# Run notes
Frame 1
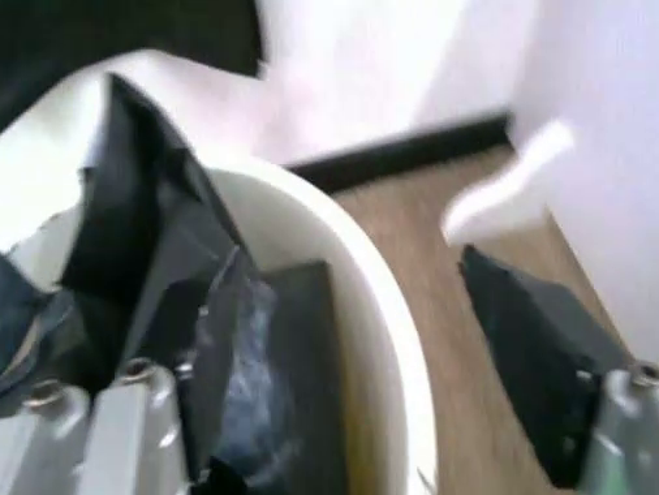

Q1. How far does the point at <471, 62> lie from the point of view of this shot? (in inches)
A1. Around 22.4 in.

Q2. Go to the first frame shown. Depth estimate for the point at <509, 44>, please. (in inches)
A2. I'd estimate 22.4 in.

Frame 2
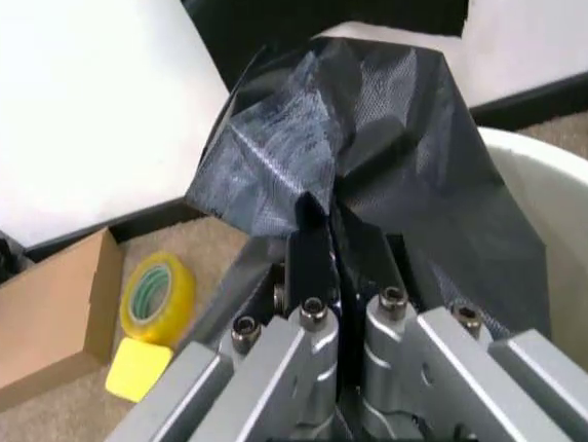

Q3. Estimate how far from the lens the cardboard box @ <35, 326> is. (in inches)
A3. That's 24.1 in.

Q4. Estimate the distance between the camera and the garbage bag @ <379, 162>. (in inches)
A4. Depth: 5.4 in.

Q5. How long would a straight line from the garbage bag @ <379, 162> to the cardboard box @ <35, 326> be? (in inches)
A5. approx 28.4 in

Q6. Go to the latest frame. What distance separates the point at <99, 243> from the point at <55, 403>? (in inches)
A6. It's about 8.9 in.

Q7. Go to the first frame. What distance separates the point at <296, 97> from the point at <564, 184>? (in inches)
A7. Around 14.0 in, point to point.

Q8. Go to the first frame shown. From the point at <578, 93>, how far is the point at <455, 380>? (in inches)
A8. Estimated: 11.6 in.

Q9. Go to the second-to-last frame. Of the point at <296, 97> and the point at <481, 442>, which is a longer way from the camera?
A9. That would be the point at <296, 97>.

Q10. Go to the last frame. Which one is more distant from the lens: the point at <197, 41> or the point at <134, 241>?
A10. The point at <134, 241>, by depth.

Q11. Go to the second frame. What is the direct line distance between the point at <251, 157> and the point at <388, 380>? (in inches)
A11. Straight line: 2.9 in.

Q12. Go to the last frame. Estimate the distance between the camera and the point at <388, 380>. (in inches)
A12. The point at <388, 380> sits about 3.5 in away.

